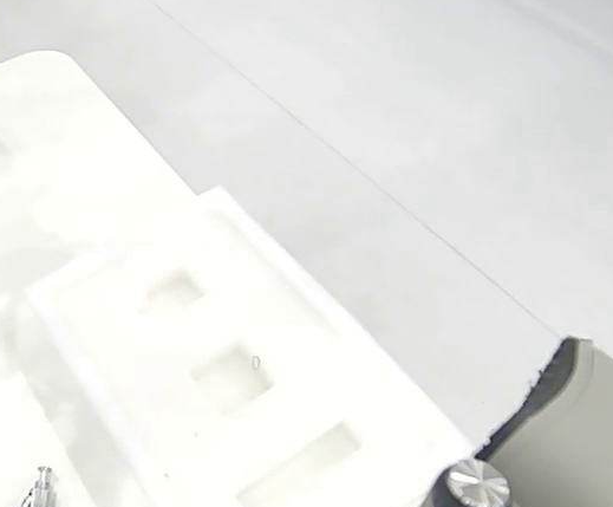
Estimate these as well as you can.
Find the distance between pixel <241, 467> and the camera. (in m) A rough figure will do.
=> It's 0.37 m away.
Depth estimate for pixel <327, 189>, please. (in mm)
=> Close to 1452 mm.
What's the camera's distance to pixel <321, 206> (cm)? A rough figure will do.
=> About 142 cm from the camera.
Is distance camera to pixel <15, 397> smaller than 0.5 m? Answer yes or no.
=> yes
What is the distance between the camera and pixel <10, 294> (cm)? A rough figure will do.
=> It's roughly 47 cm from the lens.
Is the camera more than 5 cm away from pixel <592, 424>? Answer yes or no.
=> yes
